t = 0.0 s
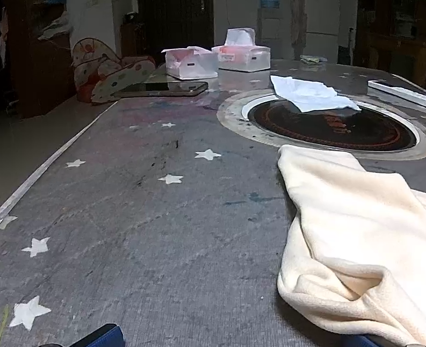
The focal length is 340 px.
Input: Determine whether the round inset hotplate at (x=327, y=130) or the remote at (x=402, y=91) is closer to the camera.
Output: The round inset hotplate, I think.
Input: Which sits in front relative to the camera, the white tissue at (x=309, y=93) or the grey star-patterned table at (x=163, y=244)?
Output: Looks like the grey star-patterned table.
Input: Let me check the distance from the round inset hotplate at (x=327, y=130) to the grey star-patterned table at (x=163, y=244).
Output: About 28.8 cm, straight-line.
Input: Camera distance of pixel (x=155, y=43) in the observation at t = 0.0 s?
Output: Its depth is about 450.2 cm.
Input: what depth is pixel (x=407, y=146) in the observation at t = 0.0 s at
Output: 36.7 cm or so.
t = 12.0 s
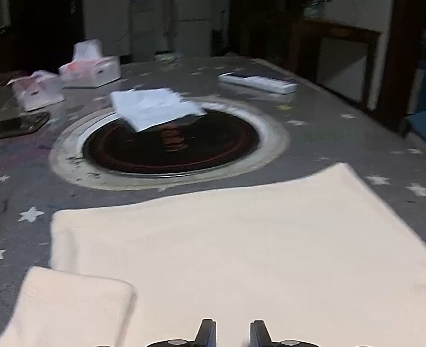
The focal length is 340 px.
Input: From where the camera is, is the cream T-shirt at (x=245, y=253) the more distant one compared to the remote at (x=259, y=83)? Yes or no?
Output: no
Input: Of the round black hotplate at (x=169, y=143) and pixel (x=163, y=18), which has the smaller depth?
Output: The round black hotplate at (x=169, y=143) is nearer.
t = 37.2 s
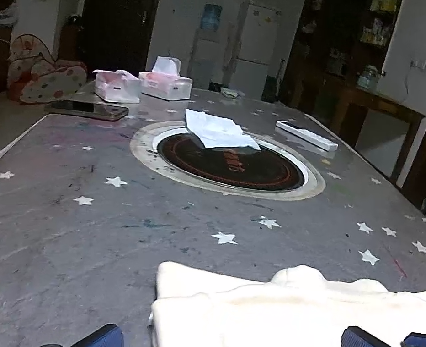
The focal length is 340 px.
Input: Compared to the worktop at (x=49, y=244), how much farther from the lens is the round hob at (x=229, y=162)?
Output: 26.9 cm farther.
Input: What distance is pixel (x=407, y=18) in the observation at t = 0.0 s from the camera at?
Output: 323.3 cm or so.
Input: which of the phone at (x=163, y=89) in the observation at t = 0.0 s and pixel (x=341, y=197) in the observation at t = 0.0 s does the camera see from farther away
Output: The phone at (x=163, y=89) in the observation at t = 0.0 s, by depth.
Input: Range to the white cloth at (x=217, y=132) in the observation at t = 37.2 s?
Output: I'd estimate 63.5 cm.
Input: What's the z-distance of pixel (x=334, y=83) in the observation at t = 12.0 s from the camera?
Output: 276.5 cm from the camera.
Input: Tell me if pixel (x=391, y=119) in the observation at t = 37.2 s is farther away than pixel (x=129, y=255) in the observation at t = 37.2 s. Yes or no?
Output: yes
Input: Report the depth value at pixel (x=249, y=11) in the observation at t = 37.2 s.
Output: 411.1 cm.
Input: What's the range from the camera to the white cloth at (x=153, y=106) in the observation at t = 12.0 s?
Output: 53.5 cm from the camera.
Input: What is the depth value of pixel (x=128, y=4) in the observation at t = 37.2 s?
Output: It's 421.8 cm away.
